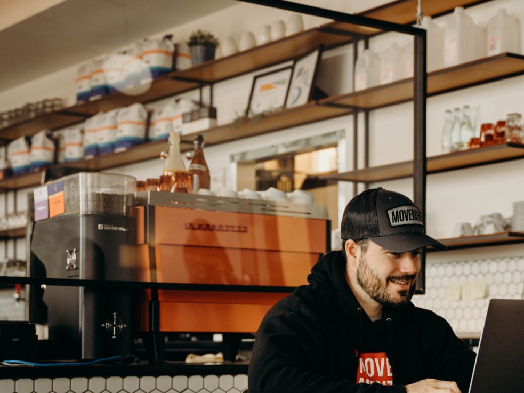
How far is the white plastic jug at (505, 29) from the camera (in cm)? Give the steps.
Edges: (503, 8), (503, 52)
True span ≈ 18.0 cm
Span in pixels = 52 − 8 = 44 px
Focal length ≈ 1000 px
Distance = focal length × true span ÷ span in pixels = 1000 × 18.0 ÷ 44 = 409.1 cm
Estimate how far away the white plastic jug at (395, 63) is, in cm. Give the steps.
Edges: (394, 43), (394, 81)
True span ≈ 15.3 cm
Span in pixels = 81 − 43 = 38 px
Distance = focal length × true span ÷ span in pixels = 1000 × 15.3 ÷ 38 = 402.6 cm
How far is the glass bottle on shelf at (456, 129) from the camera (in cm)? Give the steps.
Edges: (458, 107), (455, 151)
True span ≈ 18.8 cm
Span in pixels = √((458 − 455)² + (151 − 107)²) = 44 px
Distance = focal length × true span ÷ span in pixels = 1000 × 18.8 ÷ 44 = 427.3 cm
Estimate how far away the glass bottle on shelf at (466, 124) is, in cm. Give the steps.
Edges: (467, 104), (467, 148)
True span ≈ 18.7 cm
Span in pixels = 148 − 104 = 44 px
Distance = focal length × true span ÷ span in pixels = 1000 × 18.7 ÷ 44 = 425.0 cm
